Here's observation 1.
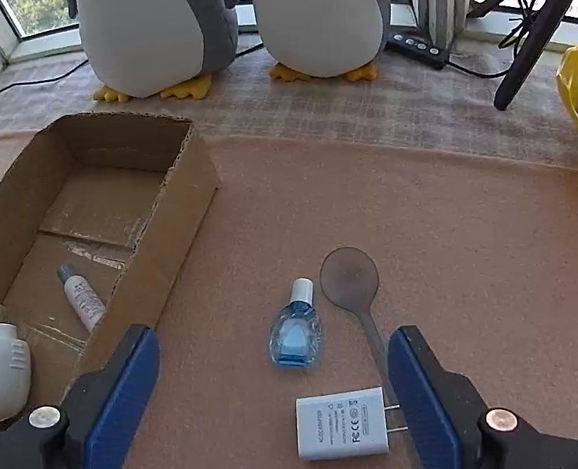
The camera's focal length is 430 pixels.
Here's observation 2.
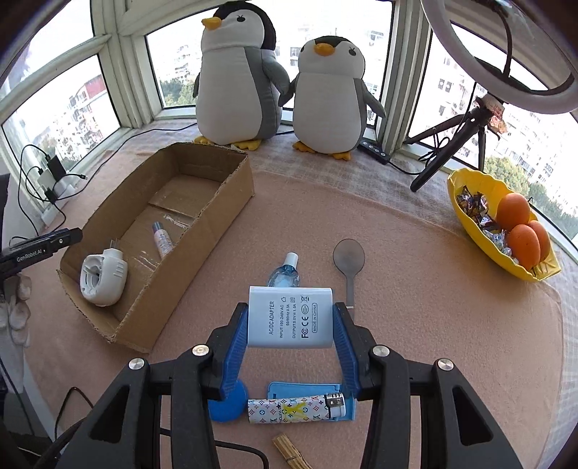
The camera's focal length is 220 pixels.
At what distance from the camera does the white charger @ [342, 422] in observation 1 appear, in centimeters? 20.7
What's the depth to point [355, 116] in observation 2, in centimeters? 28.7
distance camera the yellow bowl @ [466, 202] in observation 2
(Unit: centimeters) 25.1
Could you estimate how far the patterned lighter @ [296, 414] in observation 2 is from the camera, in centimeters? 14.6
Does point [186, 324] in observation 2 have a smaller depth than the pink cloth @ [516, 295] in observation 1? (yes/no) yes
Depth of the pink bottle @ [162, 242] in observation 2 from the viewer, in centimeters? 22.9
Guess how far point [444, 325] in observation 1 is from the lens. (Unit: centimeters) 24.8
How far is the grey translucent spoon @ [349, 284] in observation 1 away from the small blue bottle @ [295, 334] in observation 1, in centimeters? 4.6
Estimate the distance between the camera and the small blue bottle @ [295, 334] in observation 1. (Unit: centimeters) 24.6
